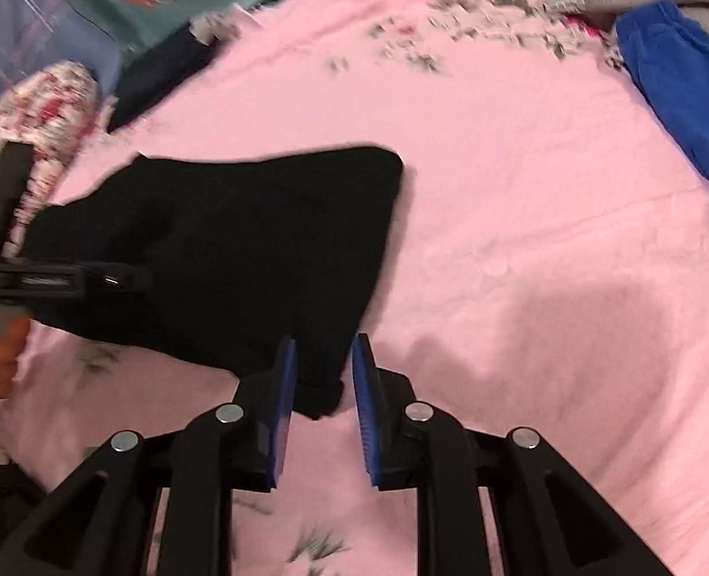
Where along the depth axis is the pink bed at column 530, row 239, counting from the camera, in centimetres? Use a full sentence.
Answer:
In camera coordinates, the pink bed at column 530, row 239 has a depth of 18.5cm.
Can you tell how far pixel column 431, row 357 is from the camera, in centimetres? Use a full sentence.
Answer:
In this image, the depth of pixel column 431, row 357 is roughly 16.8cm.
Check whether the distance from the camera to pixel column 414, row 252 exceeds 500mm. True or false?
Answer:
False.
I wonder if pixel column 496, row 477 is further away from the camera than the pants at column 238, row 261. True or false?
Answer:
False.
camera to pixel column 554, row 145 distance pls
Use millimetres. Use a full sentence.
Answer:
Pixel column 554, row 145 sits 214mm from the camera.
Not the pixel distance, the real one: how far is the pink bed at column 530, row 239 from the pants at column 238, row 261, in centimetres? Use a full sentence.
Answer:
Going straight from the pink bed at column 530, row 239 to the pants at column 238, row 261 covers 17.7cm.
